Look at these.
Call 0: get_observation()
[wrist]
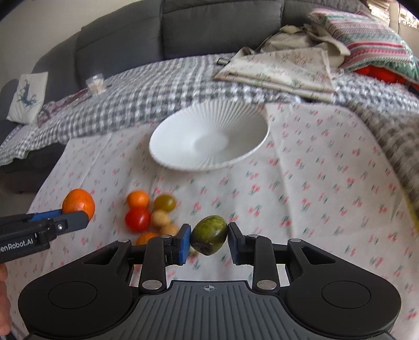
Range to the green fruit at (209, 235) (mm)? It's roughly 125 mm from the lens.
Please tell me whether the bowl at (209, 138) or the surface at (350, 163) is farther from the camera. It's the bowl at (209, 138).
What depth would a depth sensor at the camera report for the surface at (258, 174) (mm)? Close to 300 mm.
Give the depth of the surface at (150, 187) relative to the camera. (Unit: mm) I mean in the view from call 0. 319 mm, roughly.
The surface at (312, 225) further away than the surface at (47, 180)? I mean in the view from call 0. nope
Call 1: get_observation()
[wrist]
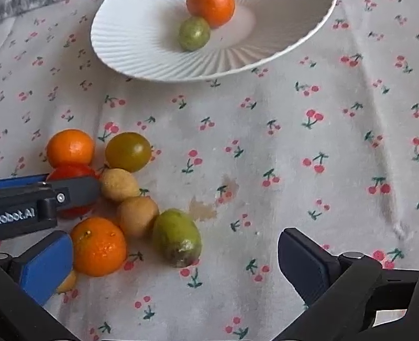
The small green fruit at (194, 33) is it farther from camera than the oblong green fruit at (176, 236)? yep
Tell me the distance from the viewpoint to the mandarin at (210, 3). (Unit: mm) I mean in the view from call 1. Somewhere near 314 mm.
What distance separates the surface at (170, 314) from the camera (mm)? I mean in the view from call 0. The camera is 44 mm from the surface at (170, 314).
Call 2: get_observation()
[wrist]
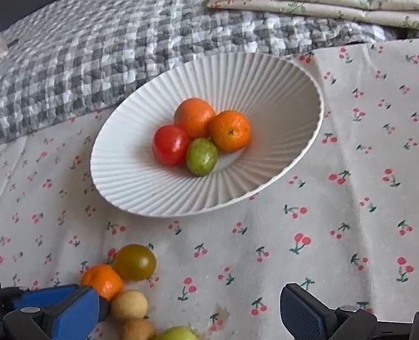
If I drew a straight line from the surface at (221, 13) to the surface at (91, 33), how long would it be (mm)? It comes to 204 mm.
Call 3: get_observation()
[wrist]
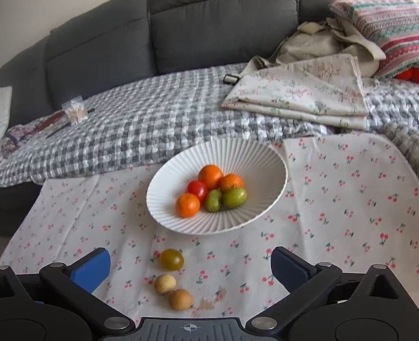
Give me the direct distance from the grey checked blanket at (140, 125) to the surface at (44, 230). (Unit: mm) It's about 319 mm.
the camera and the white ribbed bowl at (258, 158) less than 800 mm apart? yep
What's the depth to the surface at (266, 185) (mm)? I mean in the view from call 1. 244 mm.
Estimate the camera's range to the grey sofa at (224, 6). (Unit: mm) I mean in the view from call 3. Somewhere near 789 mm.
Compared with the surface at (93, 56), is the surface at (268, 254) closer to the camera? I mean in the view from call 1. yep
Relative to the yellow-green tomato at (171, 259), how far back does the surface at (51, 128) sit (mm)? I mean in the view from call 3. The surface at (51, 128) is 548 mm farther back.
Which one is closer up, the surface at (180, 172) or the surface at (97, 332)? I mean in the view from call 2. Going with the surface at (97, 332).
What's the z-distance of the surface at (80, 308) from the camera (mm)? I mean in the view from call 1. Roughly 224 mm from the viewpoint.
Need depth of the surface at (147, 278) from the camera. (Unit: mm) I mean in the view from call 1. 227 mm from the camera.
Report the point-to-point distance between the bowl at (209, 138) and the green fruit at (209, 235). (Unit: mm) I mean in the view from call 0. approx 282 mm
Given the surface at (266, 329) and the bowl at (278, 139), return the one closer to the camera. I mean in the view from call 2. Should be the surface at (266, 329).
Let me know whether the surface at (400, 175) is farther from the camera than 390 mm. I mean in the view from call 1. nope
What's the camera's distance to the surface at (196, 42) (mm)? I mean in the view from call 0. It's roughly 728 mm from the lens.
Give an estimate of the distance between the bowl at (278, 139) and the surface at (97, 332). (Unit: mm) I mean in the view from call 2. Roughly 214 mm.
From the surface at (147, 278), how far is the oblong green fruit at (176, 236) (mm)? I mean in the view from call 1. Best guess: 36 mm.
